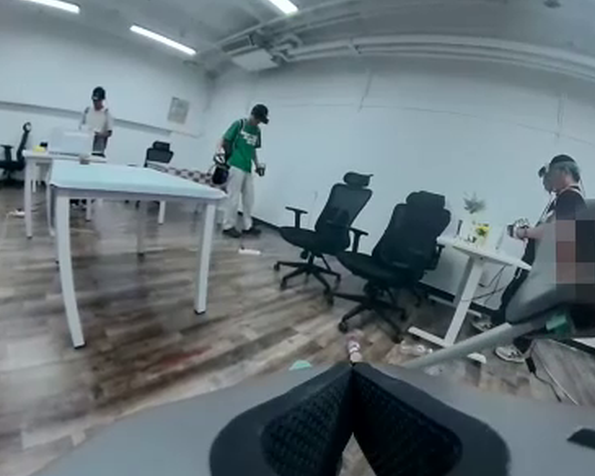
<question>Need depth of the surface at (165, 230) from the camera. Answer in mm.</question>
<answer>Looks like 2927 mm.</answer>
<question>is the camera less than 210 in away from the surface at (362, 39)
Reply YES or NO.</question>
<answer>YES</answer>
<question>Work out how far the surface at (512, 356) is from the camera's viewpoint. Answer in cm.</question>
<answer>Depth: 129.7 cm.</answer>
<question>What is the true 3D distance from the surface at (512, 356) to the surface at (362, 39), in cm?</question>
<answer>Estimated: 358.8 cm.</answer>
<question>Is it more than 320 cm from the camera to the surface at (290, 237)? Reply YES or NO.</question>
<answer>NO</answer>
